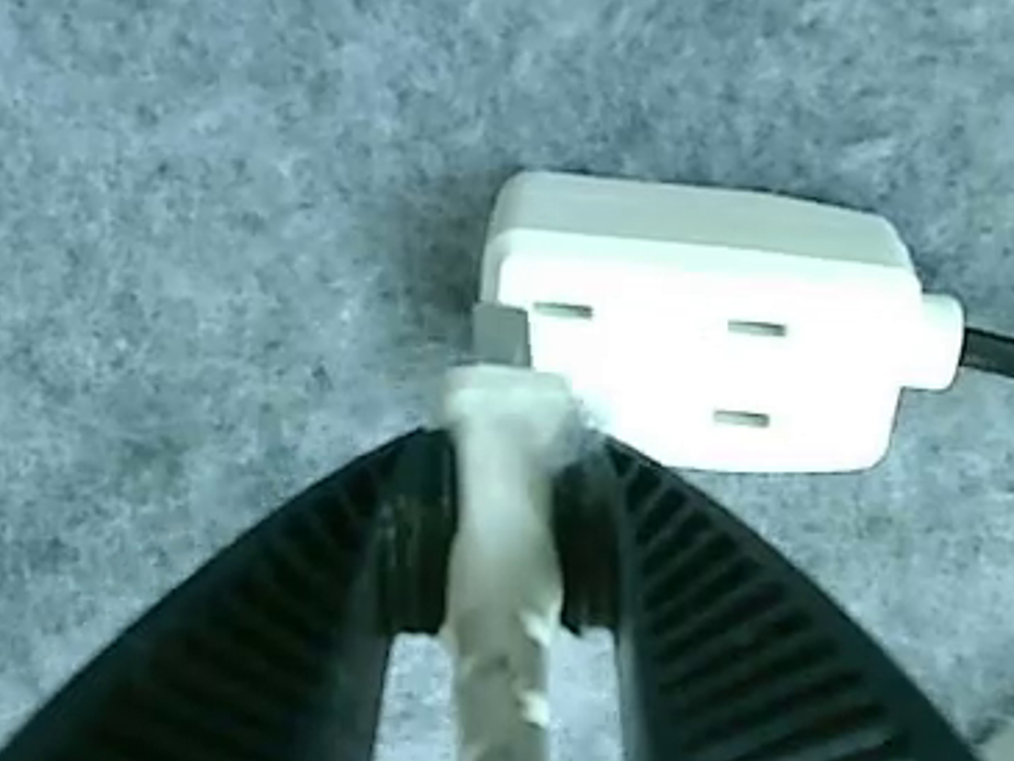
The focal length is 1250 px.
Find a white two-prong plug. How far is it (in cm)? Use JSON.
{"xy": [501, 656], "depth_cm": 11.9}
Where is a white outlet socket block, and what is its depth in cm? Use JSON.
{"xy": [707, 323], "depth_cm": 14.0}
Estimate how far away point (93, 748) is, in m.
0.084
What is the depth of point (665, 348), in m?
0.142
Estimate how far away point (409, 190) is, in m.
0.155
